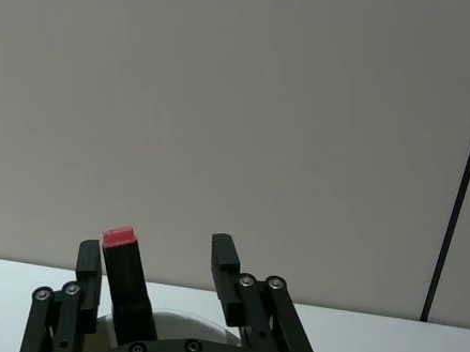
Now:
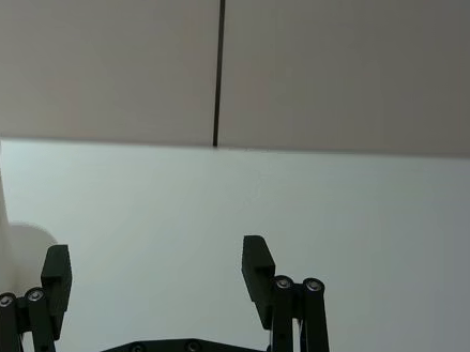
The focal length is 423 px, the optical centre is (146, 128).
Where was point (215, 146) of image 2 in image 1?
[425, 320]
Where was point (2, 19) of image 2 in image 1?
[172, 139]
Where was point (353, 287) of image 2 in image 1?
out of view
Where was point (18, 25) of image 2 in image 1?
[192, 147]
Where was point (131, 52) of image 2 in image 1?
[336, 194]
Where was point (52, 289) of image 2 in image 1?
on the gripper
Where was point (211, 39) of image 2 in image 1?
[457, 187]
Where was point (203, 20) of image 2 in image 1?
[451, 163]
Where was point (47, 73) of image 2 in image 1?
[215, 207]
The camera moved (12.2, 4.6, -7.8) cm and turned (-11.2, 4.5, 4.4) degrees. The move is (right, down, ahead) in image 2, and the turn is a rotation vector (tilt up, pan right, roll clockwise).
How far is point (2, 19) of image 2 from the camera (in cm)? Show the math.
In image 1: (172, 139)
Lens distortion: small
Corrected for the turn = (172, 139) rotated by (11.2, -4.5, -4.4) degrees = (136, 55)
Disparity in x = 136 − 2 = 134 px
Pixels from centre = 136 − 146 = -10 px
Depth = (focal length × move right − pixels from centre × move ahead) ÷ disparity = (423 × 12.2 − (-10) × (-7.8)) ÷ 134 = (5160.6 − 78) ÷ 134 = 5082.6 ÷ 134 = 37.9 cm
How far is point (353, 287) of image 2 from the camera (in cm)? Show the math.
In image 1: out of view, so can't triangulate
Depth by eye ≈ 30.5 cm
